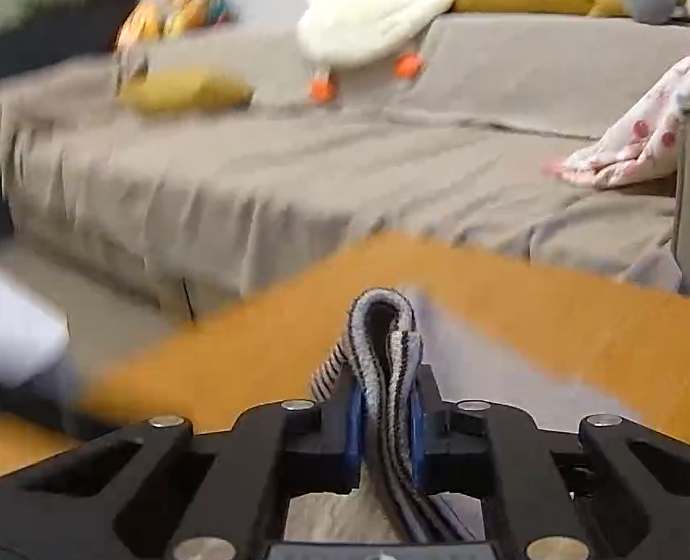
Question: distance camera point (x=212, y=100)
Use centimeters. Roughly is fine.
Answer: 174 cm.

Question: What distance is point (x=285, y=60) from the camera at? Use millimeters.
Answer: 1783 mm.

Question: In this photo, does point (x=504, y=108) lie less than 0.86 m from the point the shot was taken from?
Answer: No.

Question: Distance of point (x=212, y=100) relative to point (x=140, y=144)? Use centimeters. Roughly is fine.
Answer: 30 cm.

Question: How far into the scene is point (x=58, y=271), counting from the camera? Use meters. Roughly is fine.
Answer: 1.87 m.

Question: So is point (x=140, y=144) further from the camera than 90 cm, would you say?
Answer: Yes.

